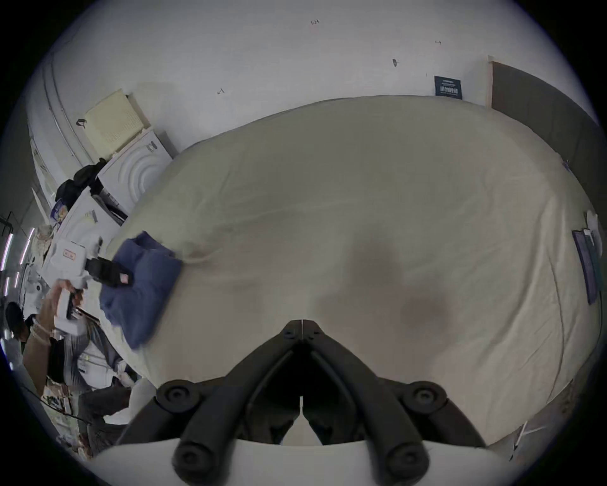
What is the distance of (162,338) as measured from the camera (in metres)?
0.20

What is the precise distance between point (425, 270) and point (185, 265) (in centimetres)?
35.7

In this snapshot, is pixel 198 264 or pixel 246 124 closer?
pixel 198 264

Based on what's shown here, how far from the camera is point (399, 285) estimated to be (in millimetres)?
164

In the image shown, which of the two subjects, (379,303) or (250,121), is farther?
(250,121)

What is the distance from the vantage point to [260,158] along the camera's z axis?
1.405 ft

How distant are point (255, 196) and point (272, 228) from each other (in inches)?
3.93

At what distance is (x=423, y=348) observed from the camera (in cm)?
12.3

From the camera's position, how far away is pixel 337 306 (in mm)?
172

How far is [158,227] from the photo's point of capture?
1.336ft

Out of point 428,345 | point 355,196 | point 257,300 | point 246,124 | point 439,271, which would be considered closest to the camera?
point 428,345

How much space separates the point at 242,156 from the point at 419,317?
1.819 feet

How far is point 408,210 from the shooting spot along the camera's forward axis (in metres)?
0.21

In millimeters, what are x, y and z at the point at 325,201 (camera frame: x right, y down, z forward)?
(33, -62, 259)

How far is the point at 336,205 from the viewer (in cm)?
24.9

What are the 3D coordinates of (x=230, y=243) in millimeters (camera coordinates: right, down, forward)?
(-114, 1, 266)

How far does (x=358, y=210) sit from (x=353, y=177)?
0.256ft

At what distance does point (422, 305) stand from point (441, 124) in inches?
20.19

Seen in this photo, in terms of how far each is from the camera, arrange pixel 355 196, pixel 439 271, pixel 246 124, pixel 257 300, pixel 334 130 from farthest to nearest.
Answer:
pixel 246 124 → pixel 334 130 → pixel 355 196 → pixel 257 300 → pixel 439 271

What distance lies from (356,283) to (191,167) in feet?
2.63

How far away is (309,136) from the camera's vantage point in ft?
1.42

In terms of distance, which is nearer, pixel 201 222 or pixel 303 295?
pixel 303 295

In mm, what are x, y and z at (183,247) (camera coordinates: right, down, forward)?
(-236, 9, 303)
